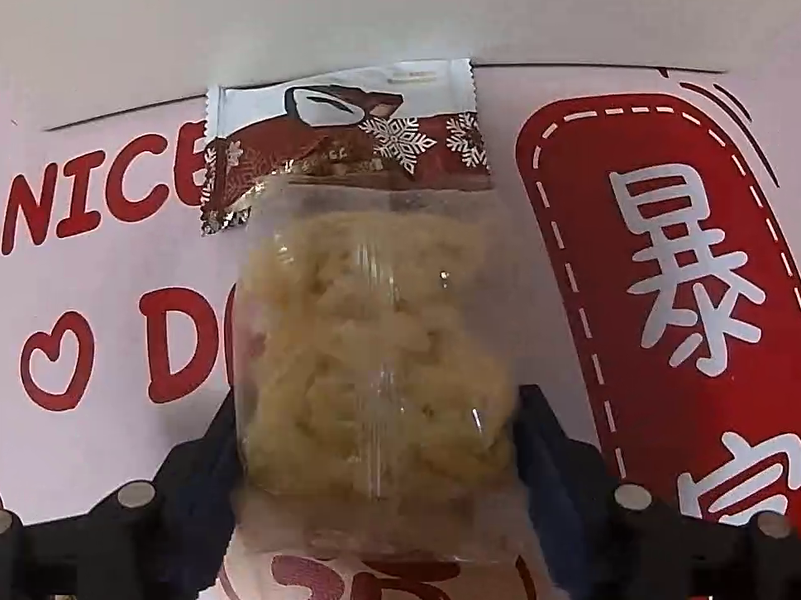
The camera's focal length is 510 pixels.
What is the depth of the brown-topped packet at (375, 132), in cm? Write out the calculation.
Actual size: about 7.8 cm
Edges: (206, 161), (475, 116)
Size in the image = sqrt((475 - 206)^2 + (161 - 116)^2) = 273 px
Distance from the camera = focal length * actual size / size in the image = 510 * 7.8 / 273 = 14.6 cm
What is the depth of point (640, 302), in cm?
13.2
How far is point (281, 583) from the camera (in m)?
0.11
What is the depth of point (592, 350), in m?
0.13
